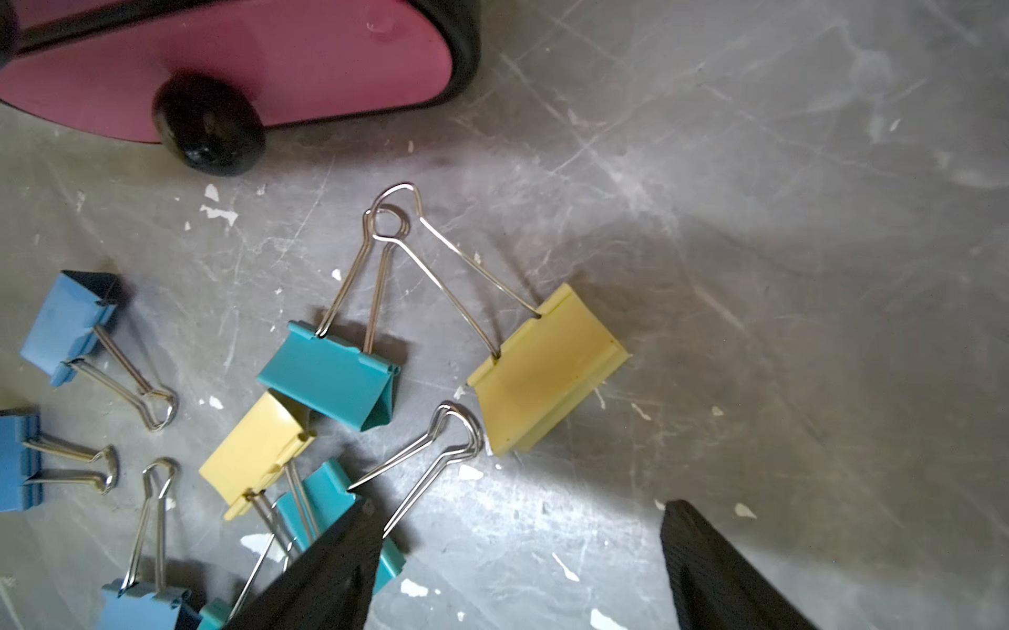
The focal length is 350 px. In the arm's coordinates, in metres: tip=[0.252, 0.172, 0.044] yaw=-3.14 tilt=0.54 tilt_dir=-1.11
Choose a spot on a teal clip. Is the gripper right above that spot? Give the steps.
Teal clip: pixel (331, 375)
Where the gripper would land: (543, 461)
Offset right in the image ≈ -0.082 m
Offset up in the image ≈ 0.029 m
Image right, in the arm's axes = (cos(yaw), sin(yaw)) = (cos(-3.14), sin(-3.14)) = (-1.000, -0.002)
Image up, in the arm's axes = (-sin(yaw), cos(yaw)) = (0.002, -1.000)
Move = offset right × image right + offset up × image up = -0.082 × (-1.000, -0.002) + 0.029 × (0.002, -1.000) = (0.082, -0.029) m
Target = tip + move = (0.252, 0.172) + (0.082, -0.029) = (0.334, 0.143) m
Distance to move = √(0.082² + (-0.029)²) = 0.087 m
Lined up (within 0.02 m)? 0.087 ≥ 0.02, so no
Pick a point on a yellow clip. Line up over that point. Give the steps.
Yellow clip: pixel (268, 438)
Where the gripper would land: (543, 461)
Offset right in the image ≈ -0.110 m
Offset up in the image ≈ 0.004 m
Image right, in the arm's axes = (cos(yaw), sin(yaw)) = (cos(-3.14), sin(-3.14)) = (-1.000, -0.002)
Image up, in the arm's axes = (-sin(yaw), cos(yaw)) = (0.002, -1.000)
Move = offset right × image right + offset up × image up = -0.110 × (-1.000, -0.002) + 0.004 × (0.002, -1.000) = (0.110, -0.004) m
Target = tip + move = (0.252, 0.172) + (0.110, -0.004) = (0.362, 0.168) m
Distance to move = √(0.110² + (-0.004)²) = 0.110 m
Lined up already (within 0.02 m)? 0.110 ≥ 0.02, so no
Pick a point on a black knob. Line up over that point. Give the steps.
Black knob: pixel (208, 123)
Where the gripper would land: (543, 461)
Offset right in the image ≈ -0.105 m
Offset up in the image ≈ 0.110 m
Image right, in the arm's axes = (cos(yaw), sin(yaw)) = (cos(-3.14), sin(-3.14)) = (-1.000, -0.002)
Image up, in the arm's axes = (-sin(yaw), cos(yaw)) = (0.002, -1.000)
Move = offset right × image right + offset up × image up = -0.105 × (-1.000, -0.002) + 0.110 × (0.002, -1.000) = (0.105, -0.110) m
Target = tip + move = (0.252, 0.172) + (0.105, -0.110) = (0.357, 0.062) m
Distance to move = √(0.105² + (-0.110)²) = 0.152 m
Lined up already (within 0.02 m)? 0.152 ≥ 0.02, so no
